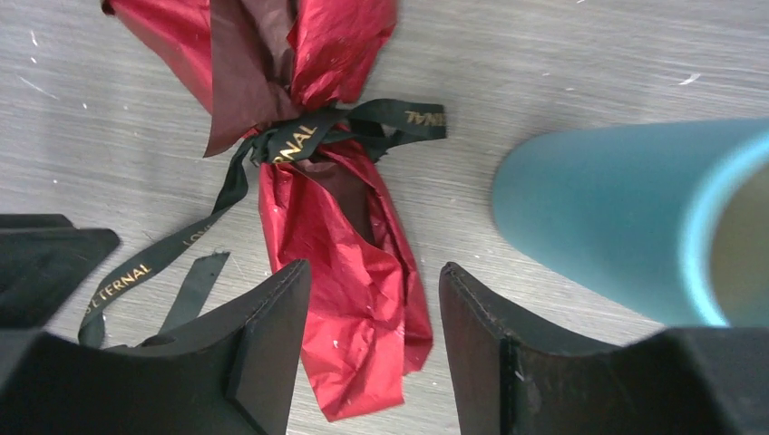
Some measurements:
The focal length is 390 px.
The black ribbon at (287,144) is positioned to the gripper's left.
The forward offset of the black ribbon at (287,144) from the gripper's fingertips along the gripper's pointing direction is 10.3 cm.
